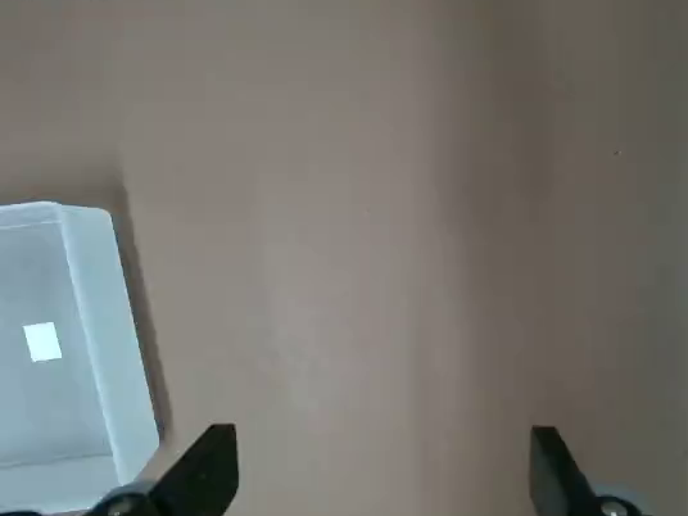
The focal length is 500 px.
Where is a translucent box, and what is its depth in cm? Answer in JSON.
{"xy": [78, 435], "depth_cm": 60.7}
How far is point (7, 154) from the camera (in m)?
0.565
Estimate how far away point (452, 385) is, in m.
0.617
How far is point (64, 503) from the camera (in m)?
0.523
